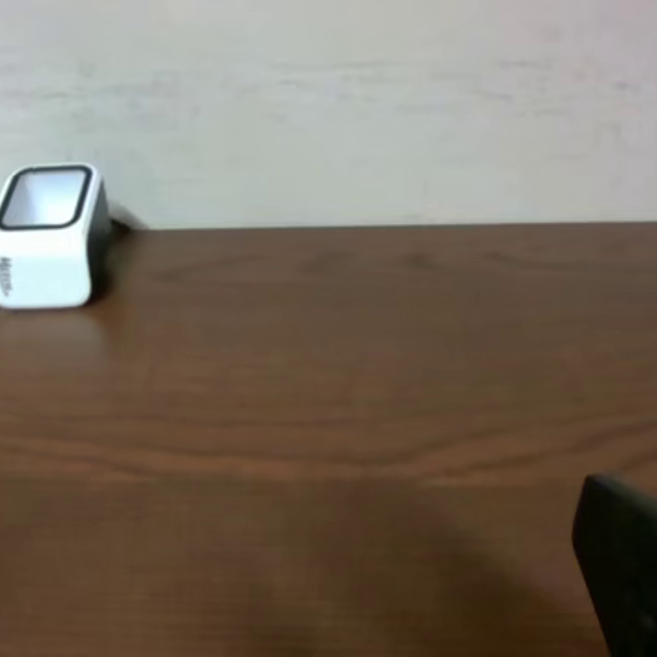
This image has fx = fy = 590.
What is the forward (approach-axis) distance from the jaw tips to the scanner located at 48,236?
Still 38.3 cm.
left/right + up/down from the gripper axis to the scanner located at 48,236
It's 17.1 cm left and 5.9 cm down in the gripper's frame.
